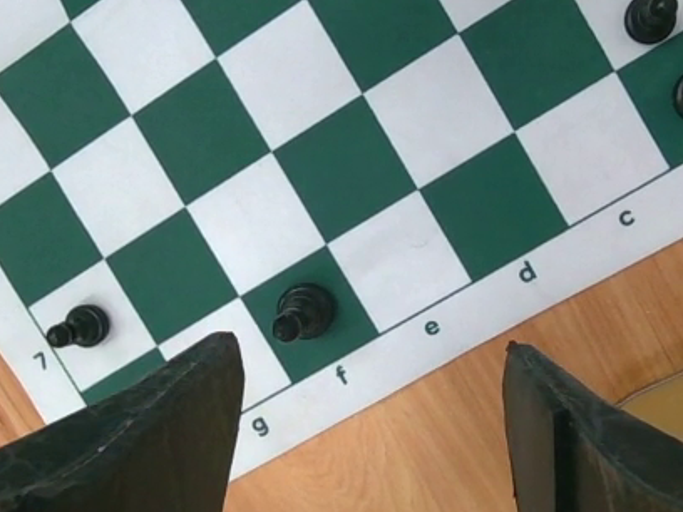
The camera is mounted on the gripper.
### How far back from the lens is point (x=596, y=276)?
23.4 cm

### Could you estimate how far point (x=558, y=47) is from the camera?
22.8 cm

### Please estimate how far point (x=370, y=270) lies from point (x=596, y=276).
7.6 cm

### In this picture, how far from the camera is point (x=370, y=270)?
24.9 cm

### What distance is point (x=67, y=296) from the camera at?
27.2 cm

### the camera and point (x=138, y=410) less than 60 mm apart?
No

